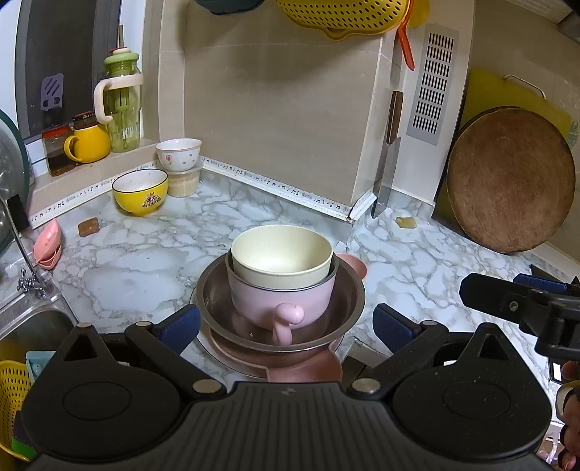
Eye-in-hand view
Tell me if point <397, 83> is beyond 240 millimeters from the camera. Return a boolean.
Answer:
True
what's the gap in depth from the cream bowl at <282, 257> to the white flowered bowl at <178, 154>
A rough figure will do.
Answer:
211 millimeters
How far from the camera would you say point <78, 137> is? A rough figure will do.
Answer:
434 millimeters
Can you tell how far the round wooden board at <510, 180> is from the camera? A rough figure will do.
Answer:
477 millimeters
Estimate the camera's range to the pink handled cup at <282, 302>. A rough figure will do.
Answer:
257 millimeters
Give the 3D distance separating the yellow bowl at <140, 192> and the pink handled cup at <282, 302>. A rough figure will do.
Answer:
402 millimeters
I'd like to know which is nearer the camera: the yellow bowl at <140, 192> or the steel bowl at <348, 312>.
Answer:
The steel bowl
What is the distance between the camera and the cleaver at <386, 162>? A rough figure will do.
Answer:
563 millimeters
